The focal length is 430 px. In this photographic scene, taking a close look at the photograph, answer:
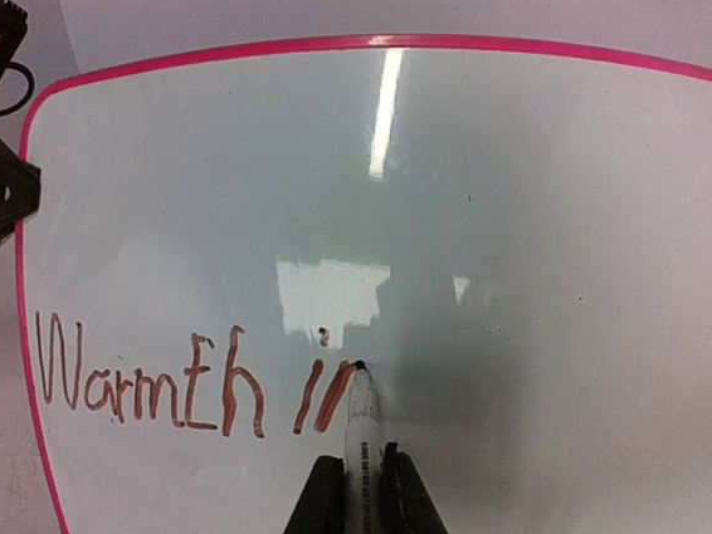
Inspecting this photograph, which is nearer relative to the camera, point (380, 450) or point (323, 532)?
point (323, 532)

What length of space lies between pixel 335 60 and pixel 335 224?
0.06 meters

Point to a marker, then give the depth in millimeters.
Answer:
[360,419], 113 millimeters

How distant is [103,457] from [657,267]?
251 mm

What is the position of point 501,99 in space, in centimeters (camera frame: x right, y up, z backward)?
(5.0, 5.7, -13.6)

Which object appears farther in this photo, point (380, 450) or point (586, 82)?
point (586, 82)

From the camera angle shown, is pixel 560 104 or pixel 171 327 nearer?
pixel 560 104

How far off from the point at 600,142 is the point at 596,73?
0.03 metres

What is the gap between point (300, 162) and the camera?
14.8cm

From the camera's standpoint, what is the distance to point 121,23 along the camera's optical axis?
58.8 centimetres

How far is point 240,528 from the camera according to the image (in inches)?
6.41

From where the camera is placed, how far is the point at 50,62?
0.62 meters

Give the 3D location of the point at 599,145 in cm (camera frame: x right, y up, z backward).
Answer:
(8.6, 4.3, -13.3)

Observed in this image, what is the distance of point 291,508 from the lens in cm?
15.9

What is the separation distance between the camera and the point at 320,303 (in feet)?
0.49

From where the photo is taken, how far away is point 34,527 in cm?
24.3

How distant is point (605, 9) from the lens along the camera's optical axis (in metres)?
0.38

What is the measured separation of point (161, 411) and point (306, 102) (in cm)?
13.6
